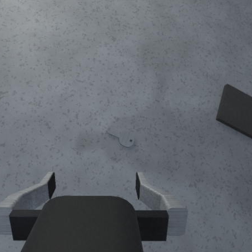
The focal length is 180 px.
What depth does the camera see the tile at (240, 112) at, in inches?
Its depth is about 13.8 inches.

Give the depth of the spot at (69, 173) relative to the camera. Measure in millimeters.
The depth is 243 millimeters.

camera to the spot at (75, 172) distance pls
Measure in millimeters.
That's 245 millimeters.

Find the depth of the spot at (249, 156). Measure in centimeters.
About 33.6 centimeters.

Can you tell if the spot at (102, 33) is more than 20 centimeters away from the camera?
yes

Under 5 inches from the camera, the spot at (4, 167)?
no

